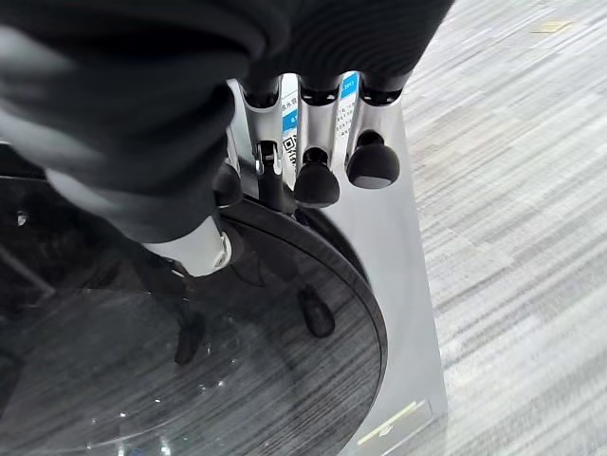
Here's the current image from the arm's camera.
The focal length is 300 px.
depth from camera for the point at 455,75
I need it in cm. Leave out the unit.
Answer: 102.9
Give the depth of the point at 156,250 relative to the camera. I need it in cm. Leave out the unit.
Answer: 8.4
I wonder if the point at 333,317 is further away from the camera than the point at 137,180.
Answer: yes
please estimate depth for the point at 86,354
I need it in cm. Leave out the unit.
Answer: 15.2
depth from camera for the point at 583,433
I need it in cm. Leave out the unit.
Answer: 36.2
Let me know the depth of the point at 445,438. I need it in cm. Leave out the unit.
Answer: 41.5
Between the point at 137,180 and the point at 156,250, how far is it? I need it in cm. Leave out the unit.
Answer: 2.9
